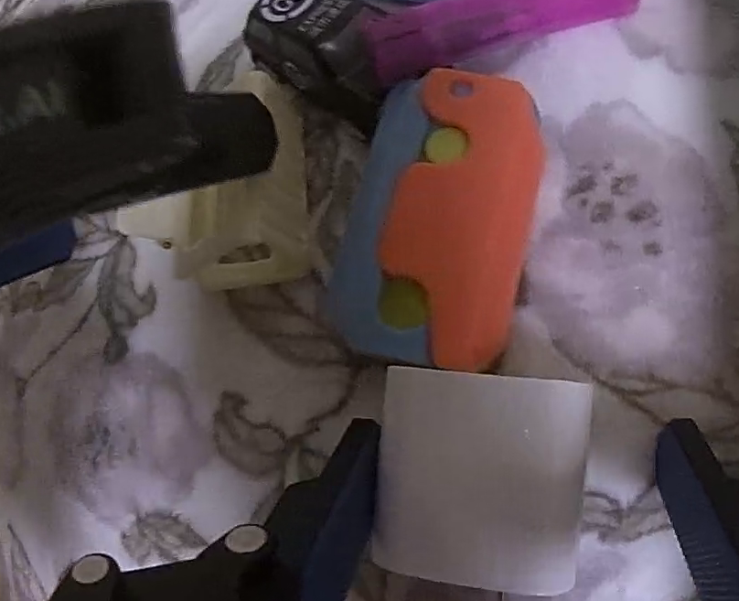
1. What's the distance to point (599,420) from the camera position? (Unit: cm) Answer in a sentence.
Point (599,420) sits 11.8 centimetres from the camera.
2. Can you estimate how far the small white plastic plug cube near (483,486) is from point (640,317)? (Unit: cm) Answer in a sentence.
As the crow flies, point (640,317) to the small white plastic plug cube near (483,486) is 5.5 centimetres.
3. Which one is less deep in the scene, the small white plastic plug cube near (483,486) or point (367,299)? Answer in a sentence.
Comparing the small white plastic plug cube near (483,486) and point (367,299), the smaller distance from the camera belongs to the small white plastic plug cube near (483,486).
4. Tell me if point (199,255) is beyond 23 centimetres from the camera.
No
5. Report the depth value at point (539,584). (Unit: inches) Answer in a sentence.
The camera is separated from point (539,584) by 3.8 inches.
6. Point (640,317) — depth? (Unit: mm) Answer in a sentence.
In camera coordinates, point (640,317) has a depth of 120 millimetres.
